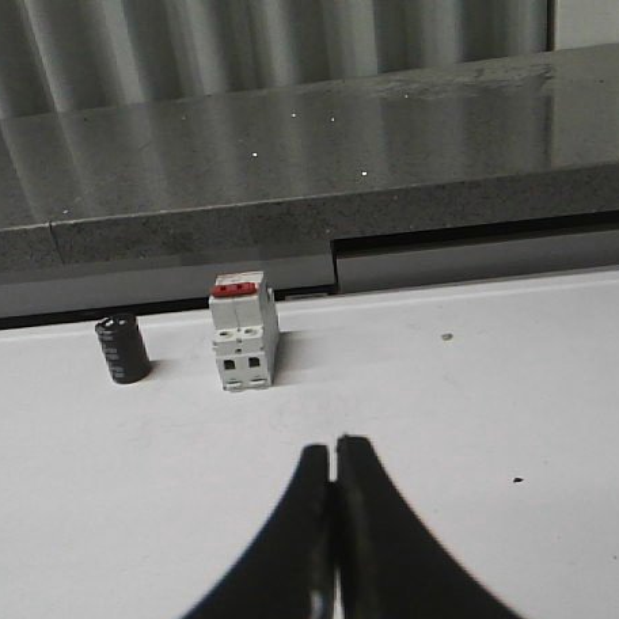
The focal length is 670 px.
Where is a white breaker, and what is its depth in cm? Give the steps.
Position in the image: (242, 297)
Endpoints: (239, 273), (251, 388)
Span in the image = sqrt((251 - 239)^2 + (388 - 273)^2) = 116 px
Actual span: about 8.3 cm
Distance from the camera = focal length * actual span / span in the image = 670 * 8.3 / 116 = 47.9 cm
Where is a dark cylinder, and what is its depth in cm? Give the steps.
Position in the image: (118, 331)
Endpoints: (112, 315), (134, 380)
Span in the image = sqrt((134 - 112)^2 + (380 - 315)^2) = 69 px
Actual span: about 5.1 cm
Distance from the camera = focal length * actual span / span in the image = 670 * 5.1 / 69 = 49.5 cm
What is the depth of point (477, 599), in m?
0.068
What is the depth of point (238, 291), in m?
0.460
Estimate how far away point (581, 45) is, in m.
1.056
